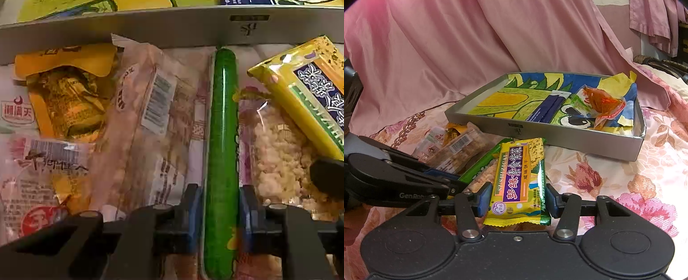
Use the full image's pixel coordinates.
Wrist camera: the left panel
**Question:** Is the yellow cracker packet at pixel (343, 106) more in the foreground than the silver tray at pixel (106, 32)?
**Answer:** Yes.

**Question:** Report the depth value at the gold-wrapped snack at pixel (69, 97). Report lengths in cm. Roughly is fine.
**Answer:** 18 cm.

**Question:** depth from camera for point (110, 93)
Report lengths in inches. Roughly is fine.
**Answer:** 7 in.

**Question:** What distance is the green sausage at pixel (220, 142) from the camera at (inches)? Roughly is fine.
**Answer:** 6 in.

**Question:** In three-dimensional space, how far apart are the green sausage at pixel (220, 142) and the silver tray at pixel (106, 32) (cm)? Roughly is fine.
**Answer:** 10 cm.

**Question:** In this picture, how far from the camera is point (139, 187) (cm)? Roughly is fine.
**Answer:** 14 cm.

